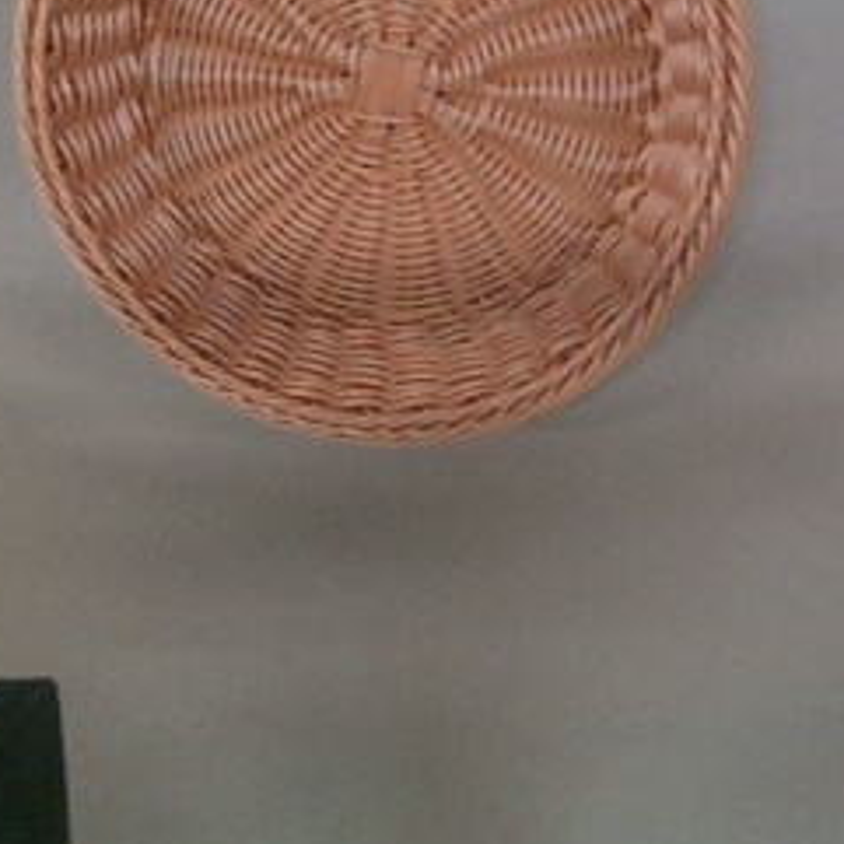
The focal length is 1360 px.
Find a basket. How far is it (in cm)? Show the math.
Location: (390, 40)
Edge pixels: (19, 70), (747, 70)
Size in the image = 747 - 19 = 728 px
Real size ≈ 28.8 cm
Distance = focal length × real size / size in the image = 1360 × 28.8 / 728 = 53.8 cm
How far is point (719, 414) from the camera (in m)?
0.62
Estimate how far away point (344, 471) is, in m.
0.63
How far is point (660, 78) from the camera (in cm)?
56.9
